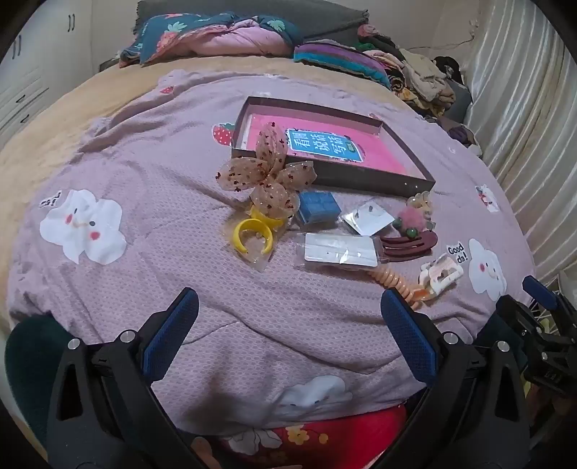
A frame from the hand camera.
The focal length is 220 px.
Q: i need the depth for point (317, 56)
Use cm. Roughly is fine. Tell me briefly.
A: Point (317, 56) sits about 96 cm away.
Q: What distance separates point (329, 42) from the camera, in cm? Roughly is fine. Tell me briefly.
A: It's 101 cm away.
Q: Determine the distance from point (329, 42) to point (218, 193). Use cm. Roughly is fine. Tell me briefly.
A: Roughly 141 cm in a straight line.
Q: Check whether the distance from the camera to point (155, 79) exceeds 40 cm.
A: yes
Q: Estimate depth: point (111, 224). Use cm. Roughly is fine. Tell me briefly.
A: I'd say 19 cm.
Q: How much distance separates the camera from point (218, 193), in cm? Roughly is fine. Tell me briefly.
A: Point (218, 193) sits about 24 cm away.
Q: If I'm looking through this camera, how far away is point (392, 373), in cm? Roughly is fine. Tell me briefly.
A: The camera is 18 cm from point (392, 373).
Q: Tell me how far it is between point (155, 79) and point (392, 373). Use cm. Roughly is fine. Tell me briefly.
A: The distance is about 101 cm.
